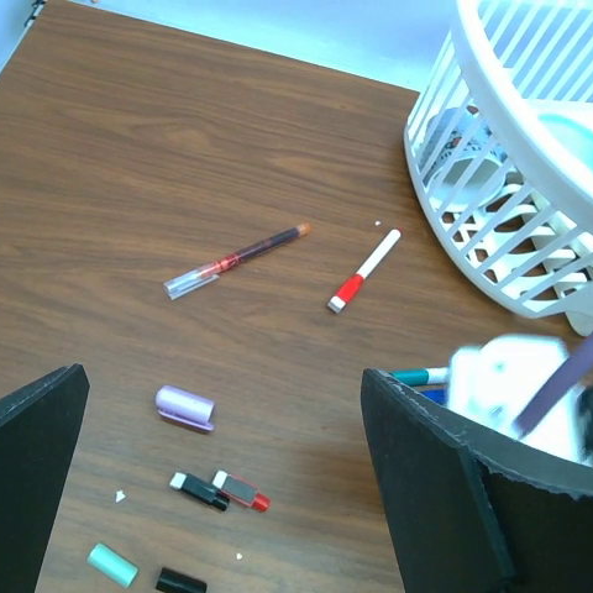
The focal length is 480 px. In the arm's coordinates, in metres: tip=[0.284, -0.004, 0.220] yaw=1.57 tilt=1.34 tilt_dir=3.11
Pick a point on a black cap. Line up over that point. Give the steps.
Black cap: at (198, 489)
Where the gripper would land: (192, 477)
Gap right in the picture ≈ 0.004 m
Gap up in the picture ≈ -0.007 m
Picture right, in the arm's axes = (cos(yaw), sin(yaw)) = (cos(1.57), sin(1.57)) = (0.001, 1.000)
Picture up, in the arm's axes = (-sin(yaw), cos(yaw)) = (-1.000, 0.001)
Move = gap right * picture right + gap up * picture up = 0.004 * (0.001, 1.000) + (-0.007) * (-1.000, 0.001) = (0.007, 0.004) m
New position = tip + move = (0.284, -0.004) + (0.007, 0.004) = (0.291, 0.000) m
Distance to move = sqrt(0.007^2 + 0.004^2) = 0.008 m
Already lined up (within 0.02 m)? 0.008 < 0.02, so yes
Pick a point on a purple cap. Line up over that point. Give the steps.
Purple cap: at (184, 407)
Where the gripper would land: (192, 477)
Gap right in the picture ≈ -0.008 m
Gap up in the picture ≈ 0.045 m
Picture right, in the arm's axes = (cos(yaw), sin(yaw)) = (cos(1.57), sin(1.57)) = (0.001, 1.000)
Picture up, in the arm's axes = (-sin(yaw), cos(yaw)) = (-1.000, 0.001)
Move = gap right * picture right + gap up * picture up = -0.008 * (0.001, 1.000) + 0.045 * (-1.000, 0.001) = (-0.045, -0.008) m
New position = tip + move = (0.284, -0.004) + (-0.045, -0.008) = (0.239, -0.012) m
Distance to move = sqrt((-0.045)^2 + (-0.008)^2) = 0.046 m
Already lined up (within 0.02 m)? 0.046 >= 0.02, so no
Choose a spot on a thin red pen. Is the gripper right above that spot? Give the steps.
Thin red pen: at (239, 260)
Where the gripper would land: (192, 477)
Gap right in the picture ≈ 0.031 m
Gap up in the picture ≈ 0.175 m
Picture right, in the arm's axes = (cos(yaw), sin(yaw)) = (cos(1.57), sin(1.57)) = (0.001, 1.000)
Picture up, in the arm's axes = (-sin(yaw), cos(yaw)) = (-1.000, 0.001)
Move = gap right * picture right + gap up * picture up = 0.031 * (0.001, 1.000) + 0.175 * (-1.000, 0.001) = (-0.175, 0.031) m
New position = tip + move = (0.284, -0.004) + (-0.175, 0.031) = (0.109, 0.027) m
Distance to move = sqrt((-0.175)^2 + 0.031^2) = 0.178 m
Lined up (within 0.02 m)? 0.178 >= 0.02, so no
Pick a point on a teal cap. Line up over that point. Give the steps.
Teal cap: at (113, 565)
Where the gripper would land: (192, 477)
Gap right in the picture ≈ -0.046 m
Gap up in the picture ≈ -0.051 m
Picture right, in the arm's axes = (cos(yaw), sin(yaw)) = (cos(1.57), sin(1.57)) = (0.001, 1.000)
Picture up, in the arm's axes = (-sin(yaw), cos(yaw)) = (-1.000, 0.001)
Move = gap right * picture right + gap up * picture up = -0.046 * (0.001, 1.000) + (-0.051) * (-1.000, 0.001) = (0.051, -0.046) m
New position = tip + move = (0.284, -0.004) + (0.051, -0.046) = (0.335, -0.050) m
Distance to move = sqrt(0.051^2 + (-0.046)^2) = 0.069 m
Already lined up (within 0.02 m)? 0.069 >= 0.02, so no
